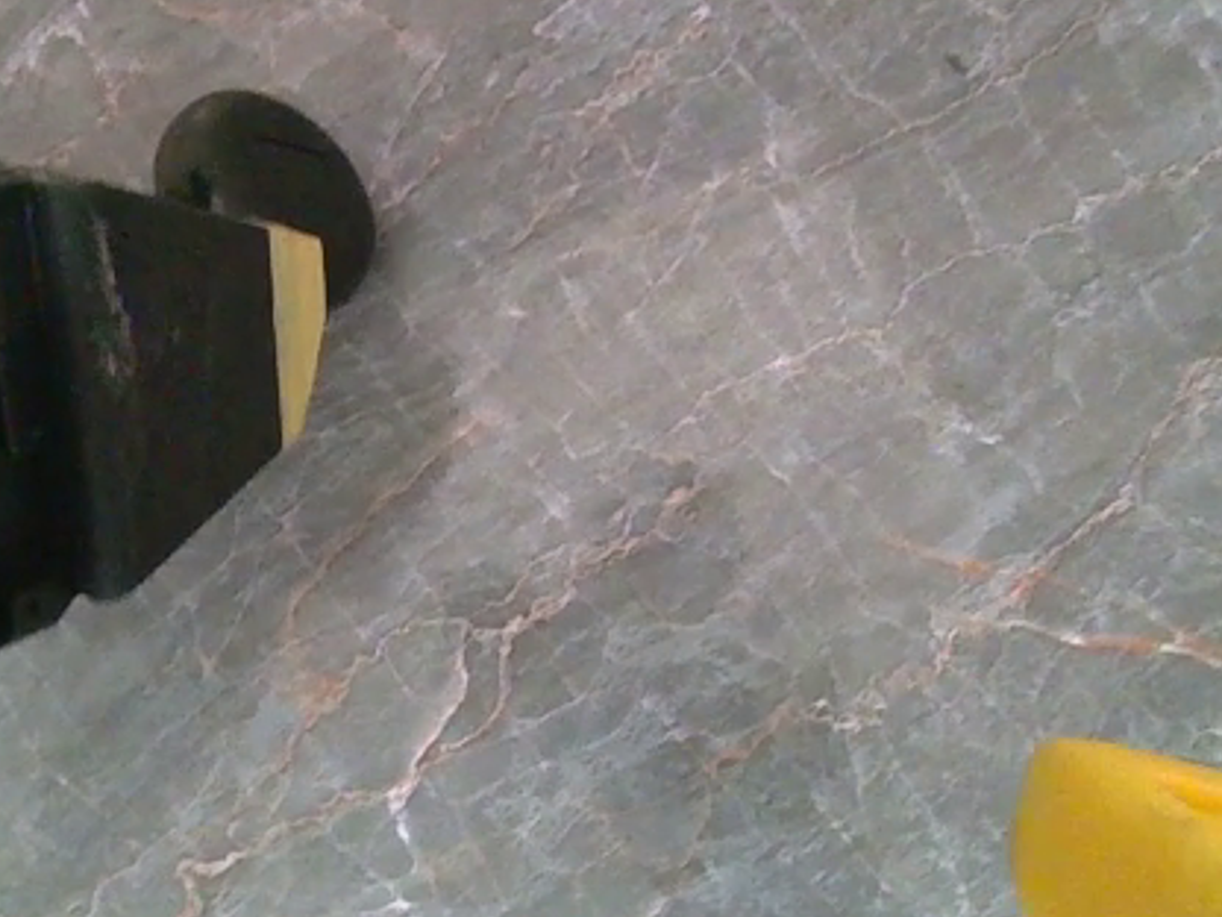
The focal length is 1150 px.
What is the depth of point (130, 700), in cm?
24.8
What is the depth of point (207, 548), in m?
0.250
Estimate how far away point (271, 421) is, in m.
0.194
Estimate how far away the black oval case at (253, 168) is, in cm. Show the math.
Actual span ≈ 4.8 cm
Opposite edges: (178, 117), (375, 250)
Apparent span = √((375 - 178)² + (250 - 117)²) = 238 px
Distance = focal length × actual span / apparent span = 1150 × 4.8 / 238 = 23.2 cm
